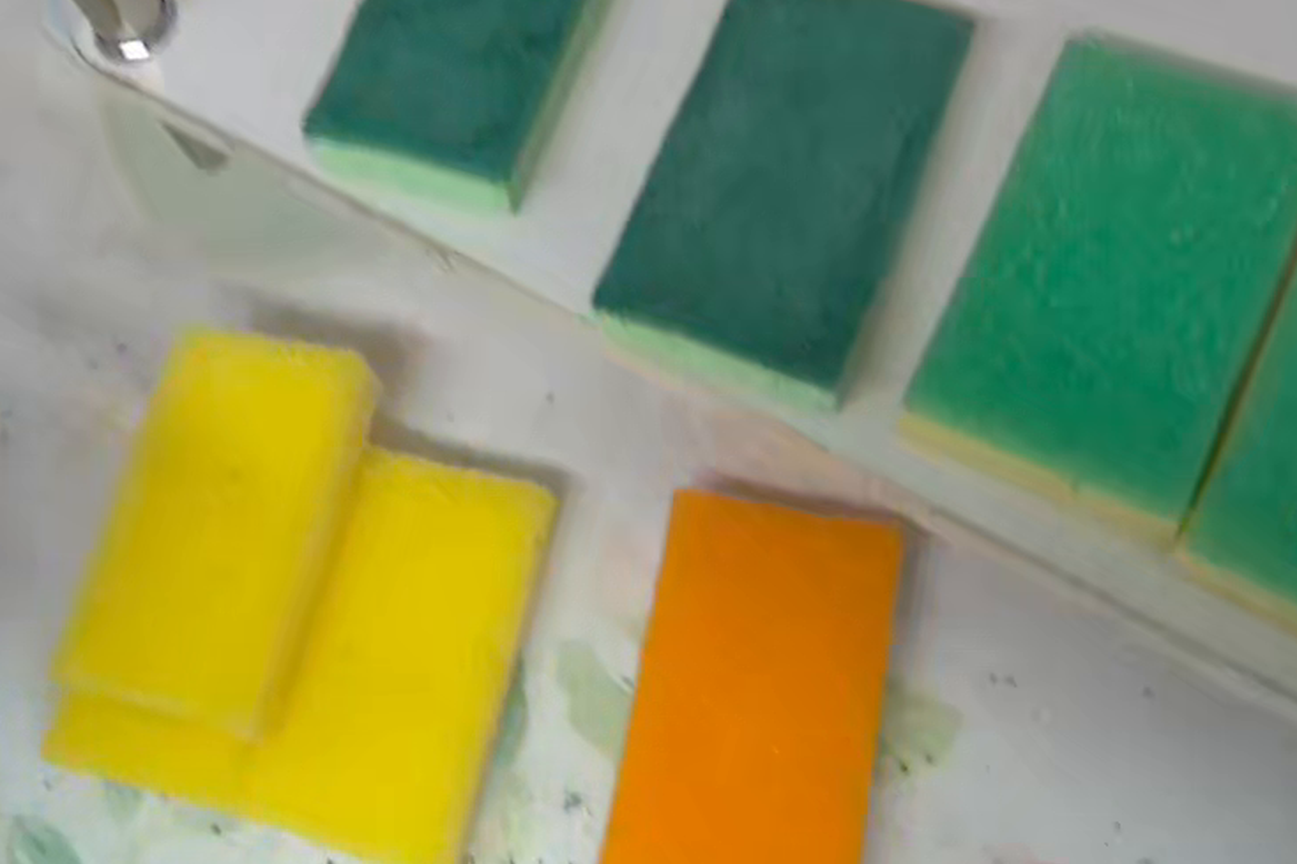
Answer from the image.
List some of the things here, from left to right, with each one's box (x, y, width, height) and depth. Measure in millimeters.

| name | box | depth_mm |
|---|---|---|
| yellow sponge | [42, 694, 214, 119] | 366 |
| yellow sponge | [53, 330, 323, 409] | 360 |

